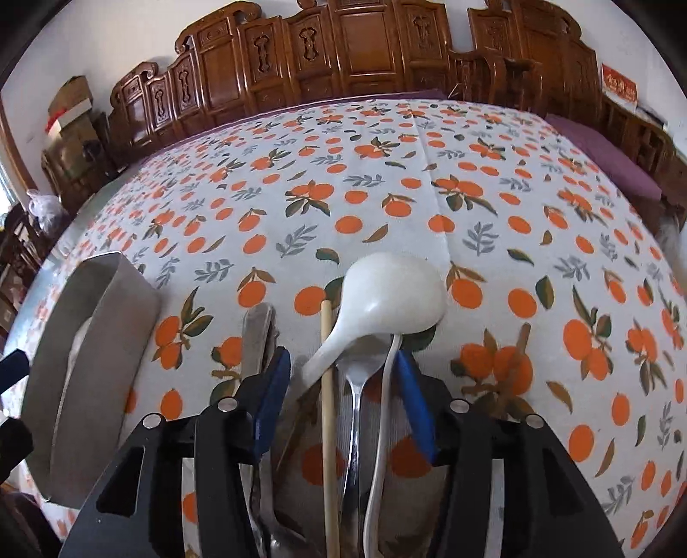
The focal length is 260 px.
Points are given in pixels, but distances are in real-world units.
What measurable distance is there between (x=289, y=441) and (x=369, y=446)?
0.039m

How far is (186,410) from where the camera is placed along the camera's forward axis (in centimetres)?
12.6

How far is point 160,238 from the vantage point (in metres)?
0.246

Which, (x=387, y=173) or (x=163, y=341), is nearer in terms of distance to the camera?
(x=163, y=341)

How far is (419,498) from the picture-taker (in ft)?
0.282

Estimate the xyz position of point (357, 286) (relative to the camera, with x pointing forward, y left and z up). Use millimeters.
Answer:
(124, -7, 1)

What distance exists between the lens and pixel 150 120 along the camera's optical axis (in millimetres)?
1032

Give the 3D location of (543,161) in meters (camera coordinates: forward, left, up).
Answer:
(0.232, -0.255, 0.163)

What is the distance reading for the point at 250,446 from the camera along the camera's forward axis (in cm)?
6.2

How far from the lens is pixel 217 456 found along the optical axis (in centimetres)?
5.2

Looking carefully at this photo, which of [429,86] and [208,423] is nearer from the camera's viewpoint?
[208,423]

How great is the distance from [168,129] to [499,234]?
168.4 cm

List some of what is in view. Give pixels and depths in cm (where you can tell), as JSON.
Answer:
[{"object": "large white spoon", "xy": [399, 296], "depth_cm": 11.7}, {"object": "brown chopstick", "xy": [511, 374], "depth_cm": 11.2}, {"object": "thin white handle", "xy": [384, 399], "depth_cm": 11.6}, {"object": "metal fork", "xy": [357, 382], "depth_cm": 12.2}, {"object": "tray", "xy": [99, 344]}, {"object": "wooden chopstick", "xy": [329, 386], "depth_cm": 12.3}]

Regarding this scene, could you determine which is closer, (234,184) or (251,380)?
(251,380)

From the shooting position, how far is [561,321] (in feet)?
0.394

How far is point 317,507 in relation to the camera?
90 millimetres

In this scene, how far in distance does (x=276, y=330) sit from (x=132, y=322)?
4.45 inches

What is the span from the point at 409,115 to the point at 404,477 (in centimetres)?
44.9
